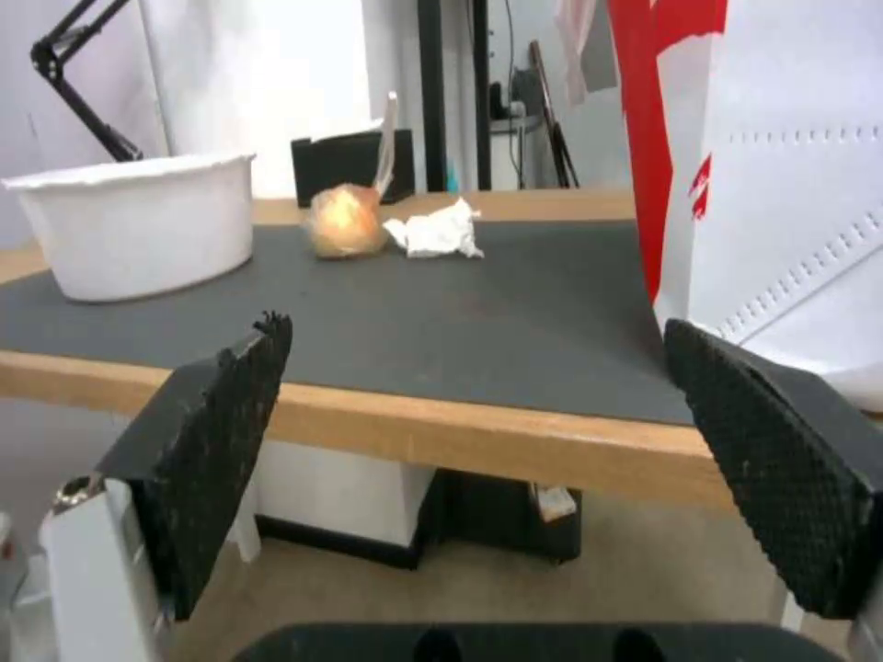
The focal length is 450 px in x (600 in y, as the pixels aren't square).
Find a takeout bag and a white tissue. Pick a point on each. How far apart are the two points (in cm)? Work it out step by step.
Takeout bag: pixel (752, 99), depth ≈ 20.1 cm
White tissue: pixel (442, 233), depth ≈ 48.1 cm
Offset in the image plane ≈ 14.0 cm
Depth offset = 48.1 - 20.1 = 28.0 cm
Total distance = sqrt(offset in the image plane^2 + depth offset^2) = sqrt(14.0^2 + 28.0^2) = 31.3 cm
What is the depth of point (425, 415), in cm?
24.2
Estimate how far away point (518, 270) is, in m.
0.427
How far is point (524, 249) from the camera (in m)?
0.486
